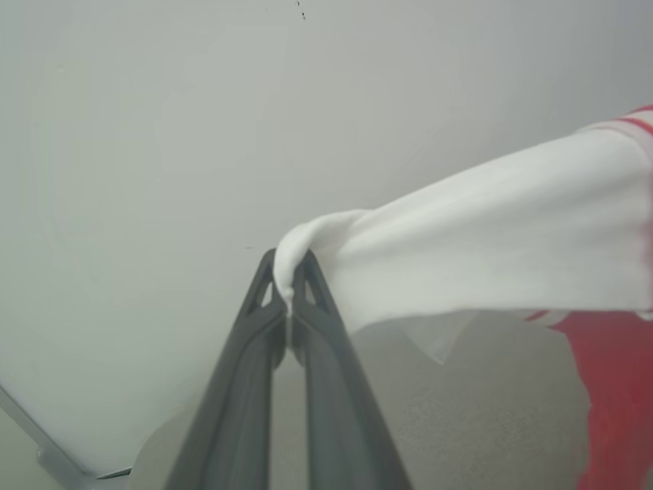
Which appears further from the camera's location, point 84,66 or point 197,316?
point 197,316

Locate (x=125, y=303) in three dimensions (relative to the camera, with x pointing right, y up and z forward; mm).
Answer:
(-379, -110, 655)

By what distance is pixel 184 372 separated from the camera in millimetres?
737

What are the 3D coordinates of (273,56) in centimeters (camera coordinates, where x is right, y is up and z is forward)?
(-8.0, 28.8, 53.1)

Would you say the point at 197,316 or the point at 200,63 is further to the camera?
the point at 197,316

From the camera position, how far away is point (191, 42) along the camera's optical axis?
506 millimetres

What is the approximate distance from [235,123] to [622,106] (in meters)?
0.678

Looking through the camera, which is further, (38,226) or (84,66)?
(38,226)

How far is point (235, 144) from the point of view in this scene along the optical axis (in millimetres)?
573

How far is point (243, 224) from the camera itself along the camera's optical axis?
2.062 ft

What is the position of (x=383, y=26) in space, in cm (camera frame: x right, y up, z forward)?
(8.7, 33.4, 53.9)

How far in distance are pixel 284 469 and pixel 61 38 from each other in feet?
2.187

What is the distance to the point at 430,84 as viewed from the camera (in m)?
0.583

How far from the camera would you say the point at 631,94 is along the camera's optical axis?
63.8cm

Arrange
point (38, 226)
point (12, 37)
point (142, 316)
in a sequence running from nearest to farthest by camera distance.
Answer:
point (12, 37) → point (38, 226) → point (142, 316)

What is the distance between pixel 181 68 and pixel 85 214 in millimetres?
293

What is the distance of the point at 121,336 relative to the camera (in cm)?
68.1

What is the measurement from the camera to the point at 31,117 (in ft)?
1.665

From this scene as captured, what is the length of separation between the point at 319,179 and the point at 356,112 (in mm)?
124

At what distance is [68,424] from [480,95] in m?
1.068

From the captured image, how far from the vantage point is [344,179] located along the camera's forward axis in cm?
62.3

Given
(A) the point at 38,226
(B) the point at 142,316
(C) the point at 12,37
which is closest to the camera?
(C) the point at 12,37

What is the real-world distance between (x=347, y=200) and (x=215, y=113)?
0.263 m
